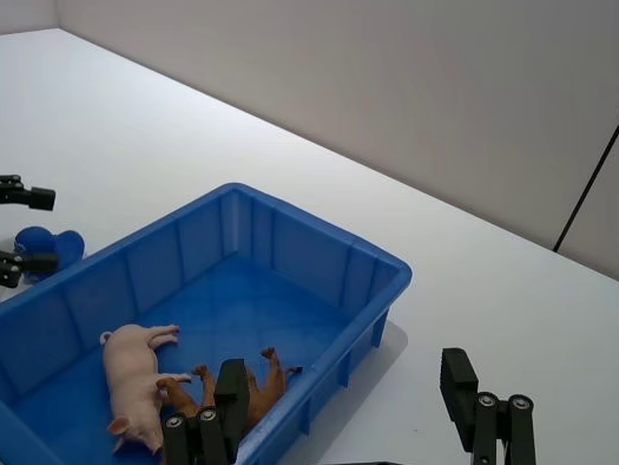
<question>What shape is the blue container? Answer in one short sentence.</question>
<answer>It is rectangular with rounded corners.</answer>
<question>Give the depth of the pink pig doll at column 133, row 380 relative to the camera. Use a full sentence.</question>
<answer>In this image, the depth of the pink pig doll at column 133, row 380 is roughly 29.2 centimetres.</answer>
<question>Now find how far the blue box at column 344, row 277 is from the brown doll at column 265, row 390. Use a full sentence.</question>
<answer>The segment joining the brown doll at column 265, row 390 and the blue box at column 344, row 277 has a length of 11.1 centimetres.</answer>
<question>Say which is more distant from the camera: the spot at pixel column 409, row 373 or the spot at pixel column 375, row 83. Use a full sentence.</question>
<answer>Of the spot at pixel column 409, row 373 and the spot at pixel column 375, row 83, the one farther from the camera is the spot at pixel column 375, row 83.</answer>
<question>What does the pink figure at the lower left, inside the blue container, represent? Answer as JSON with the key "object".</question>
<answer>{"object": "pig"}</answer>
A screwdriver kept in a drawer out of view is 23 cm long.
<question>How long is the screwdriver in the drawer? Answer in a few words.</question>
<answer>23 cm long</answer>
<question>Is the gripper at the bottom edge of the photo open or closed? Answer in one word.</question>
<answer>Open</answer>
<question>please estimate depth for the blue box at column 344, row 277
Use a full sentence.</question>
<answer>From the lens, the blue box at column 344, row 277 is about 37.1 centimetres away.</answer>
